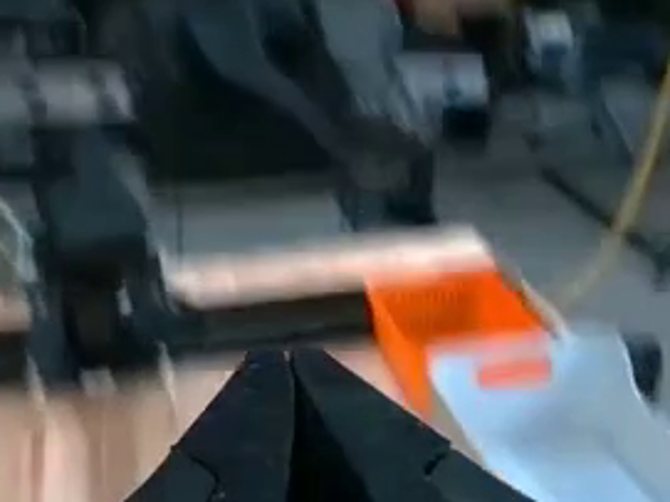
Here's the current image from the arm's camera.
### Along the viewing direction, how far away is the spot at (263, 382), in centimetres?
about 9.0 centimetres

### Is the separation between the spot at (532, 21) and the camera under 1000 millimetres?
no

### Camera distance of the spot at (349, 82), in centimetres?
about 22.4 centimetres

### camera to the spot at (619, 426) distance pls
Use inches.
about 22.7 inches

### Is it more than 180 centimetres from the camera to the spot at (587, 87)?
yes

